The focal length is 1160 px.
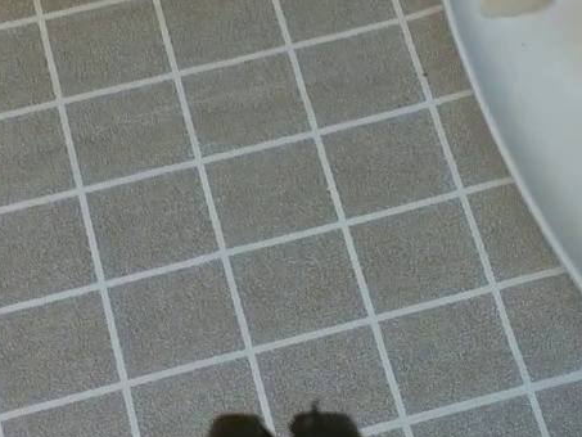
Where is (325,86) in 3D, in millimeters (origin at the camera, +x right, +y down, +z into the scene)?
(14, -53, 467)

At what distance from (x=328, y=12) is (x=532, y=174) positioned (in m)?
0.108

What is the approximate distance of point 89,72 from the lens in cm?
46.7

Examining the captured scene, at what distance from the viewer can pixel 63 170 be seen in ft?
1.485

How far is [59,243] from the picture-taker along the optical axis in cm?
44.3

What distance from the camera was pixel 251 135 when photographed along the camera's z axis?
459 millimetres

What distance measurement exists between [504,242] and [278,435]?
34.9 cm

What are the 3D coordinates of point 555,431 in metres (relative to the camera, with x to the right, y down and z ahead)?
(0.096, 0.077, 0.424)

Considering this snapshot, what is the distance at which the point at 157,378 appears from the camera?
0.426 metres

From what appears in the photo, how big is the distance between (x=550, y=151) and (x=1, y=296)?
0.218 m

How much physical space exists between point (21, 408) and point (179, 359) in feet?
0.197

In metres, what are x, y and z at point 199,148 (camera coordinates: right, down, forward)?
(-0.036, -0.028, 0.457)

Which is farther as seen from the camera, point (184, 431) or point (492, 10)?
point (492, 10)

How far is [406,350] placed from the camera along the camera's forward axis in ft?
1.419

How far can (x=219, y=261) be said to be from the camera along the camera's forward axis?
0.442 meters

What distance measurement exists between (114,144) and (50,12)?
6.6 cm

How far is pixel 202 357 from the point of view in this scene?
0.429m

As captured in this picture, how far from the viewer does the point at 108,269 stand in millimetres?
440

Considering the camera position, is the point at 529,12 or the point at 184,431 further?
the point at 529,12

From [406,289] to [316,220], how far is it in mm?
44

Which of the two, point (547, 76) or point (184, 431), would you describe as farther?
point (547, 76)
